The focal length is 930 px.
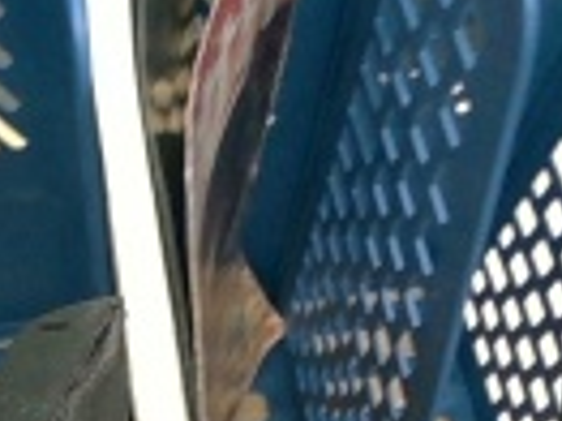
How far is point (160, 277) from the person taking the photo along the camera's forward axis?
0.144 metres

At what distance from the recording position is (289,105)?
1.049 ft

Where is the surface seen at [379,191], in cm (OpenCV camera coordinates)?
(2.9, -0.5, 27.8)

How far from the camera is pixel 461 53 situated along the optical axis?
210 mm

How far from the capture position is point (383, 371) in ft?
0.943

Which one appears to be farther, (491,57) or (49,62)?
(49,62)

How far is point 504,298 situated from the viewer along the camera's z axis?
1.269ft

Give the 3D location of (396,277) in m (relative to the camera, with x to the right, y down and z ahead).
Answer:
(0.033, 0.020, 0.270)

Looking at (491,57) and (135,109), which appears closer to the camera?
(135,109)

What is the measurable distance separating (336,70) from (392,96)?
0.144ft

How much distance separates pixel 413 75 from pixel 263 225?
0.473 ft

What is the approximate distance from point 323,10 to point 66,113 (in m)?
0.087

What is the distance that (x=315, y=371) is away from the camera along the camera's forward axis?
37.7cm

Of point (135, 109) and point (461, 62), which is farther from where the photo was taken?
point (461, 62)

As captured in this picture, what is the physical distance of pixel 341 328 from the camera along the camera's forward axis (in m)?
0.332

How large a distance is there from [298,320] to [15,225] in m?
0.124

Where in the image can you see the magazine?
(220, 216)

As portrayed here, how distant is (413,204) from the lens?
25.1cm
